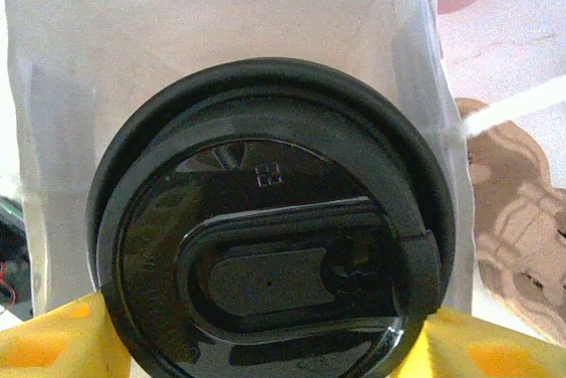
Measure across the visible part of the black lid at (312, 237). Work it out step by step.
Physical span ≈ 8.0 cm
Edge pixels: (90, 237), (453, 237)
Apparent span = 453 − 90 = 363 px
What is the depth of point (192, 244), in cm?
8.1
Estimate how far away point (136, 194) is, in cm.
8.0
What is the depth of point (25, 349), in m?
0.071
